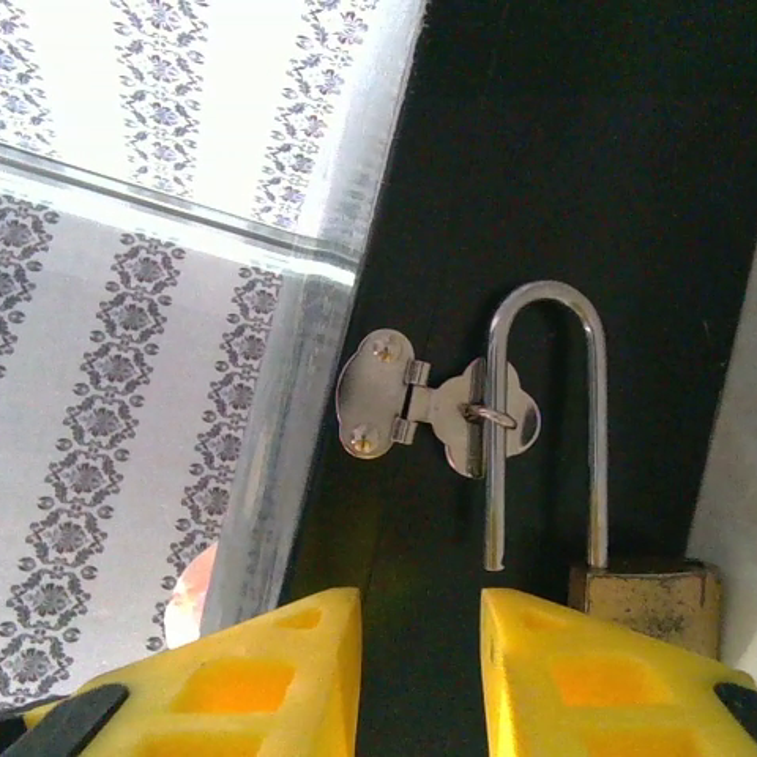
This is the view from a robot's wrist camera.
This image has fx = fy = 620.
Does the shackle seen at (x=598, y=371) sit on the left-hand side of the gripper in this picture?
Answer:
No
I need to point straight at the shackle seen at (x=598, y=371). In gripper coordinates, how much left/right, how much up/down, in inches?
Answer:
Move 1.3 in right and 0.9 in up.
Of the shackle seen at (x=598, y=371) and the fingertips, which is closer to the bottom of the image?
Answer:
The fingertips are closer to the bottom edge than the shackle seen at (x=598, y=371).
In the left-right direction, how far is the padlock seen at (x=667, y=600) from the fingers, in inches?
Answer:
From here, 1.9 in right.
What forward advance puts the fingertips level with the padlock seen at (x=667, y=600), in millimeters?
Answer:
21 mm or so.
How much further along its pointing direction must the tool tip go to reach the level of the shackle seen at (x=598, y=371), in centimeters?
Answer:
That'd be 3.9 cm.
